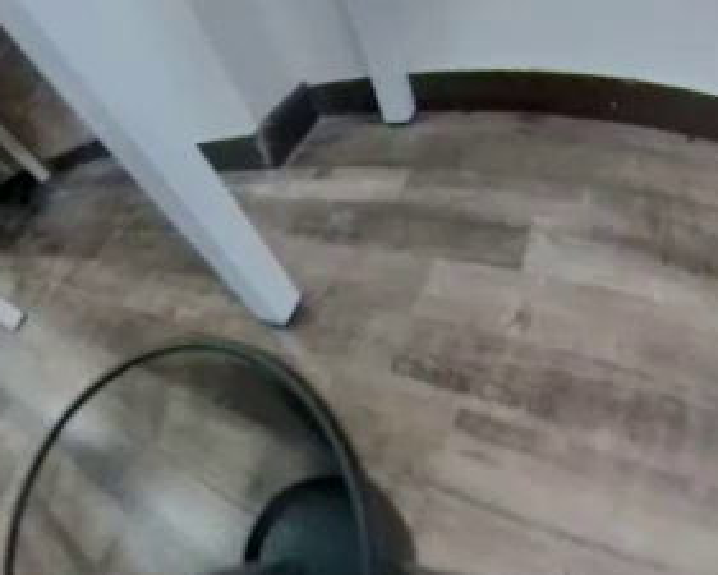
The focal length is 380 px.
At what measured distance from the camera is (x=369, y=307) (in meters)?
0.522

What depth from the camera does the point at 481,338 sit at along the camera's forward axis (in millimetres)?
446

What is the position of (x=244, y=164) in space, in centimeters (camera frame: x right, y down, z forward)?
(-25.7, -28.7, 86.8)

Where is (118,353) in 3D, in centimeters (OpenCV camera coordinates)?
(-45.0, 10.8, 63.6)

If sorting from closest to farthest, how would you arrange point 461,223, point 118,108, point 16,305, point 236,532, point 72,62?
point 72,62, point 118,108, point 236,532, point 461,223, point 16,305

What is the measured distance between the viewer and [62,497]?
0.468m

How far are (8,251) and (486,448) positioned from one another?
2.010 meters

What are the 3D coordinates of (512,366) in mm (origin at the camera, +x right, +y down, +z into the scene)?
(174, 84, 413)

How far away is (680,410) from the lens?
326 mm

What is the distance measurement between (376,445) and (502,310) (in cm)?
22.3

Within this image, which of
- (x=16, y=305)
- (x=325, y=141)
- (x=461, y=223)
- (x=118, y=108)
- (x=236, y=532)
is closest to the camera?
(x=118, y=108)

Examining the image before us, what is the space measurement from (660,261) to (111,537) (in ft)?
2.744

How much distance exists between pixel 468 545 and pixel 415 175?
0.574m

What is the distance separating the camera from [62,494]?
1.547 feet

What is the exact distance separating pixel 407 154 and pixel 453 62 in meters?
0.198

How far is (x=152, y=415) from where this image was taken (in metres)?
0.516

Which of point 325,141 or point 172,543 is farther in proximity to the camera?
point 325,141

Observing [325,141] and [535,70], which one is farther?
[325,141]

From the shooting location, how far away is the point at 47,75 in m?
0.266

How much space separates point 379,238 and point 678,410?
1.478 feet

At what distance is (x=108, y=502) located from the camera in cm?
43.9

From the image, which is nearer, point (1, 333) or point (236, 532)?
point (236, 532)

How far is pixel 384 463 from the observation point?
38.1 centimetres
